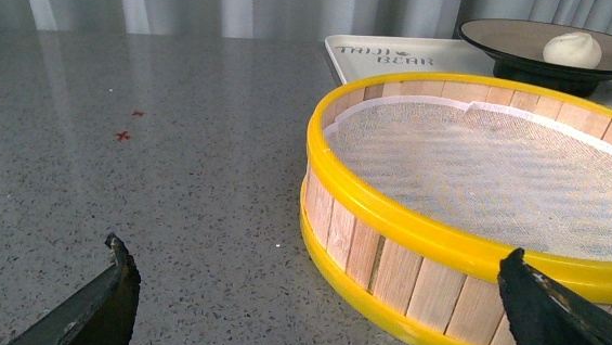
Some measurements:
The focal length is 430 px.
hmm, the basket at column 385, row 252... left of my hand or right?
(A) right
(B) left
-> A
Guess how far the basket at column 385, row 252 is from the lens.
(A) 7.5 inches
(B) 4.1 inches
-> A
